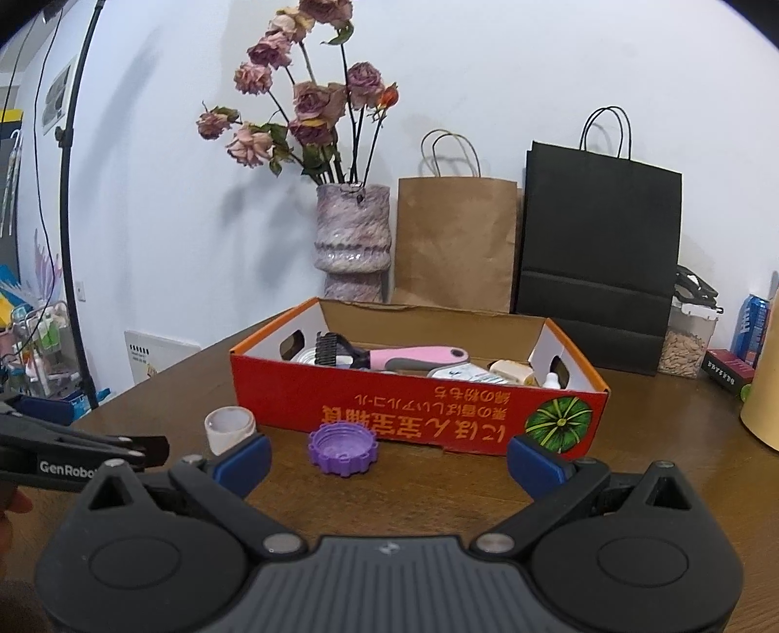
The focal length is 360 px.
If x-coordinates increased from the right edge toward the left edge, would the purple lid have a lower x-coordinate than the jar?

No

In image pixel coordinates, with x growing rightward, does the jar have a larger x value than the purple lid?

Yes

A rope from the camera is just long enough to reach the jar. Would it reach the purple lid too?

Yes

